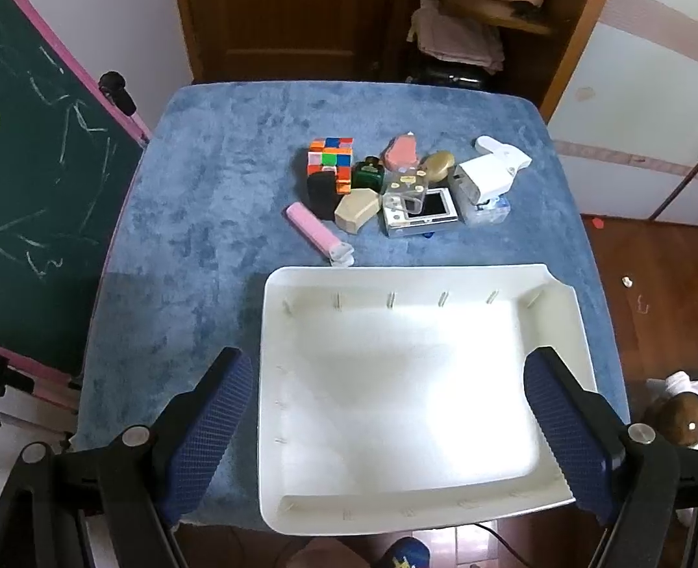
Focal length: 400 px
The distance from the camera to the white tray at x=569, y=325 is 0.371 m.
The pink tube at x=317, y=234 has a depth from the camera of 0.463 m.
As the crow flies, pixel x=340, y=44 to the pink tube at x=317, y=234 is 1.251 m.
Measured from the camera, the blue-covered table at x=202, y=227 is 0.488 m away.
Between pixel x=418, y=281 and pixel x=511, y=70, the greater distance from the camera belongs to pixel x=511, y=70.
